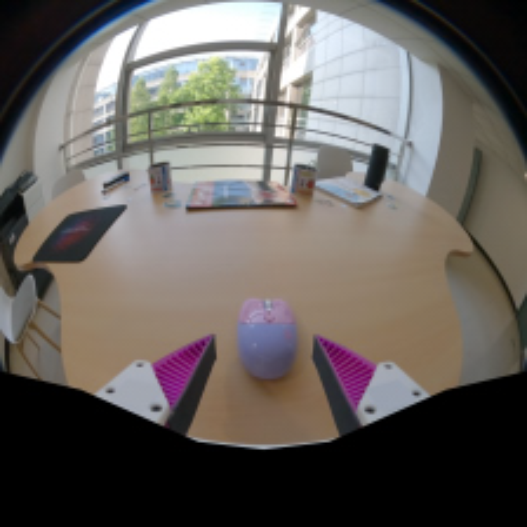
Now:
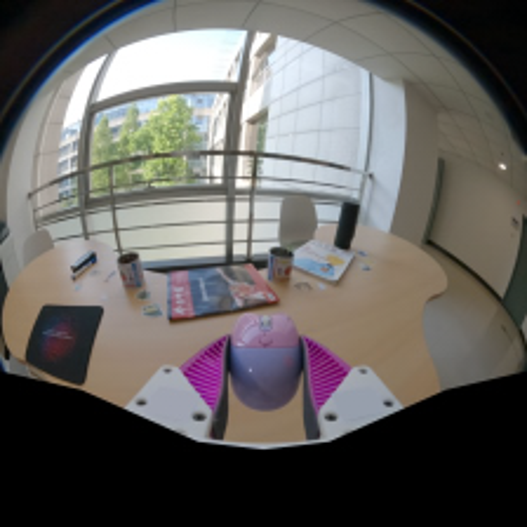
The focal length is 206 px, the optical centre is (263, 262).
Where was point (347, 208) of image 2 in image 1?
[377, 150]
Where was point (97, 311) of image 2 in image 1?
[120, 208]
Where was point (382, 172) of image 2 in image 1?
[421, 142]
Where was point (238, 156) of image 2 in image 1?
[277, 106]
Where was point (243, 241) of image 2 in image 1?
hidden
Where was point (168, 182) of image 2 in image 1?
[207, 128]
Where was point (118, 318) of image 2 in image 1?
[139, 210]
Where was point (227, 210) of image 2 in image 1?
[264, 156]
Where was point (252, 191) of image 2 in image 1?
[291, 141]
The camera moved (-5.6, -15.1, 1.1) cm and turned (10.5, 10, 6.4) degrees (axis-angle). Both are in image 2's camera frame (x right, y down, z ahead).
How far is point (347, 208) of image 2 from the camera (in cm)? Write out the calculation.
Match in image 1: (377, 150)
Lens distortion: too large to triangulate
Depth ~ 80.3 cm
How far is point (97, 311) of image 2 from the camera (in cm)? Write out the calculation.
Match in image 1: (120, 208)
Lens distortion: too large to triangulate
Depth ~ 38.7 cm
